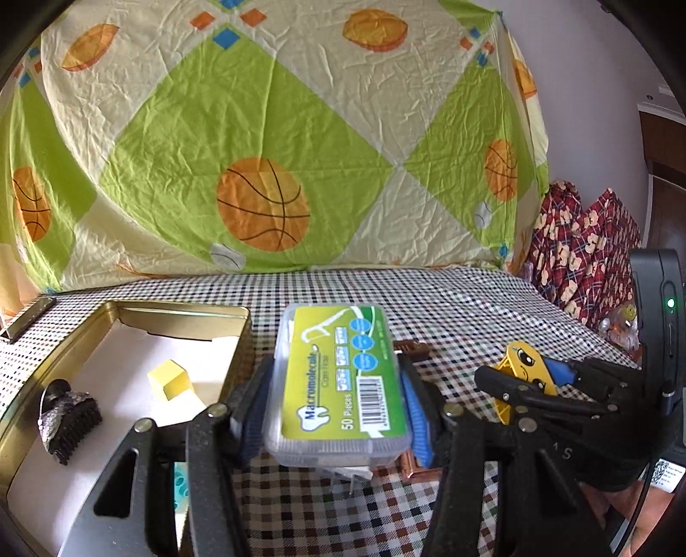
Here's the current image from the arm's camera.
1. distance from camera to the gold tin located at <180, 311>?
around 24.8 centimeters
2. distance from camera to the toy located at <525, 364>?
around 14.5 centimeters
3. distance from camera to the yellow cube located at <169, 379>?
around 16.8 centimeters
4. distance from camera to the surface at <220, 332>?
around 25.9 centimeters
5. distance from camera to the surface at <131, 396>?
around 17.0 centimeters
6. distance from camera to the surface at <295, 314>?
around 12.4 centimeters
